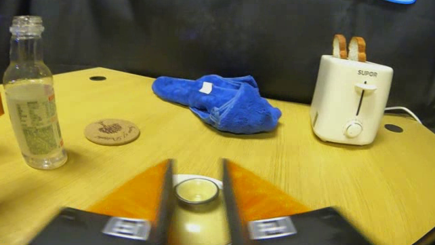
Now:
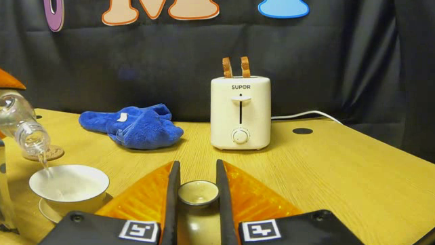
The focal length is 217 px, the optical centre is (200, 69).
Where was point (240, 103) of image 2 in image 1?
[363, 92]
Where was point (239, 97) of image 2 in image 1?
[364, 85]
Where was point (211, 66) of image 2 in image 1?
[312, 41]
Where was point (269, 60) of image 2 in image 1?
[375, 45]
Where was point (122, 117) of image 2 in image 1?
[206, 87]
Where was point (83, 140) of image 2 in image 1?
[159, 114]
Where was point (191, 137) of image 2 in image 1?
[286, 121]
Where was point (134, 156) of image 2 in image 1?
[228, 142]
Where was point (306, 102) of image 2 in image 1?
[397, 96]
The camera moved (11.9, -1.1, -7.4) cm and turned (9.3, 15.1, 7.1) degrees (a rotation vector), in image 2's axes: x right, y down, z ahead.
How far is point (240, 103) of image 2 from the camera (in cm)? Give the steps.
In image 1: (363, 92)
Lens distortion: too large to triangulate
Depth by eye ≈ 42.6 cm
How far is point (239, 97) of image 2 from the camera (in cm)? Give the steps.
In image 1: (364, 85)
Lens distortion: too large to triangulate
Depth by eye ≈ 42.6 cm
